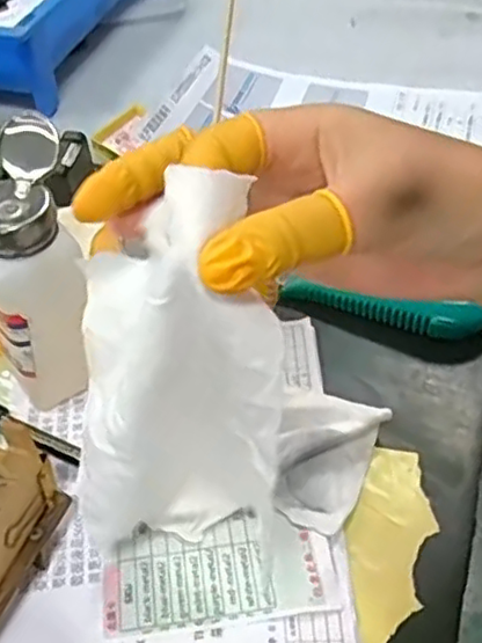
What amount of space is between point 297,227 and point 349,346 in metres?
0.227

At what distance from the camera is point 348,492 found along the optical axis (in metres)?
0.374

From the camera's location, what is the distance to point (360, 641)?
32.8cm

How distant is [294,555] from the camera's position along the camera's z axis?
0.353 meters

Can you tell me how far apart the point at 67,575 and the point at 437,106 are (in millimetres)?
470

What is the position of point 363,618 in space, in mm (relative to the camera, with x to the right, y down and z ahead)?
(55, 134, 335)

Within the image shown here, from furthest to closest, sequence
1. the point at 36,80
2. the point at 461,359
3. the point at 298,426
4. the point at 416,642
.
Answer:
1. the point at 36,80
2. the point at 461,359
3. the point at 298,426
4. the point at 416,642

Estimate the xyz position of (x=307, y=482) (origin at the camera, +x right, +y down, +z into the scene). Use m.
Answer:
(0.034, 0.082, 0.376)

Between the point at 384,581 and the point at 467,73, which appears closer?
the point at 384,581

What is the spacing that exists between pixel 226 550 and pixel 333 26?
0.545 metres

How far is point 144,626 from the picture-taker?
13.06 inches

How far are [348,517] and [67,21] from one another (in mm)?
482

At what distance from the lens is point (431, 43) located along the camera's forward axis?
698 mm

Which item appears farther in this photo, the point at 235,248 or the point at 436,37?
the point at 436,37

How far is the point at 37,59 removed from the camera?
22.84 inches

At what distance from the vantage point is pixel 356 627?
1.082 ft

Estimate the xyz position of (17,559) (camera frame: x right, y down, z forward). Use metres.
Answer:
(-0.103, 0.110, 0.336)

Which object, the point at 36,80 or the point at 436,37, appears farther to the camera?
the point at 436,37

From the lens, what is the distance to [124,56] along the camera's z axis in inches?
27.97

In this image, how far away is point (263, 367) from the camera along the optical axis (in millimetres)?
233

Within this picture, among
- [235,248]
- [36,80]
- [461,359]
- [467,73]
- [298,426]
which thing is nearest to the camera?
[235,248]

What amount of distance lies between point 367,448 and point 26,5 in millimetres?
565

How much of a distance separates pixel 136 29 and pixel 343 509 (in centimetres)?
55.6
